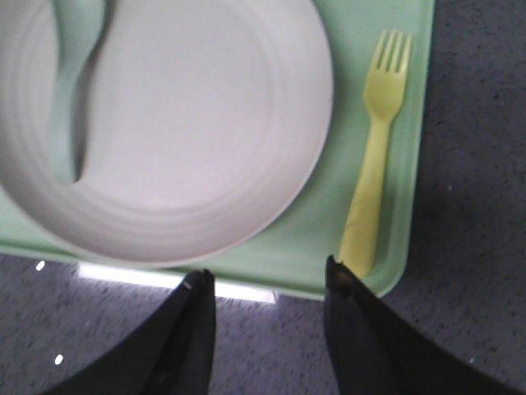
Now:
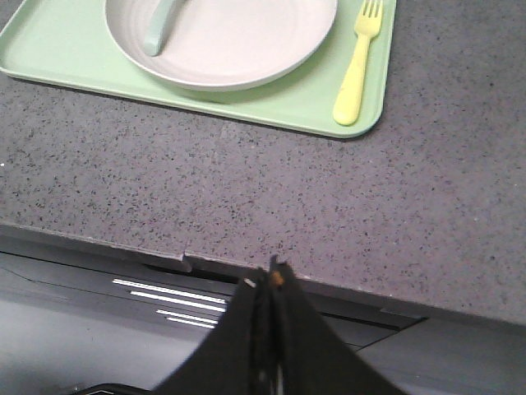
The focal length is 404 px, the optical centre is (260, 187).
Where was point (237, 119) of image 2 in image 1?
hidden
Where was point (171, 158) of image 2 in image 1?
hidden
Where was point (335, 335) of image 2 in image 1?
on the gripper
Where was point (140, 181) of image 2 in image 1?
hidden
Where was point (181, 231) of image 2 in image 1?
out of view
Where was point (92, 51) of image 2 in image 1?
out of view
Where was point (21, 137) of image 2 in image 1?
out of view
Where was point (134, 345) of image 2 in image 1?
hidden
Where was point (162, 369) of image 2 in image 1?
hidden
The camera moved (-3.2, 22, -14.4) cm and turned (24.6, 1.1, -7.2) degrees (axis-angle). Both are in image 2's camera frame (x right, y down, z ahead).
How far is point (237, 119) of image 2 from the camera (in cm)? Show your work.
Match in image 1: hidden, so can't triangulate
Depth ≈ 36.5 cm
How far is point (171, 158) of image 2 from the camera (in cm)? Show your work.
Match in image 1: hidden, so can't triangulate
Depth ≈ 34.9 cm
